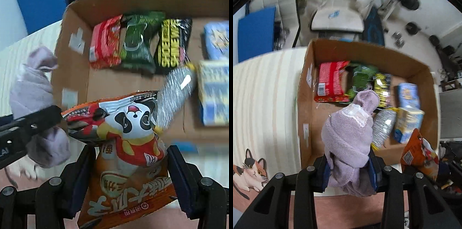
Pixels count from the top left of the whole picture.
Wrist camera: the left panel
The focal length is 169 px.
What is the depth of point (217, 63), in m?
0.196
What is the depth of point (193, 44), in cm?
27.6
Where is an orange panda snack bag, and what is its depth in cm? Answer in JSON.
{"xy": [129, 155], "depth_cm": 9.7}
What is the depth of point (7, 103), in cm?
46.0
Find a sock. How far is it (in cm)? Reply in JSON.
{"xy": [31, 89], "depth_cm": 12.9}
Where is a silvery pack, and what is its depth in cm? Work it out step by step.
Pixel: (173, 95)
Edge pixels: (159, 90), (184, 103)
Size in the image = √((184 − 159)² + (103 − 90)²) = 28 px
True size ≈ 4.2 cm
Depth = focal length × true size ÷ size in the image = 169 × 4.2 ÷ 28 = 25.4 cm
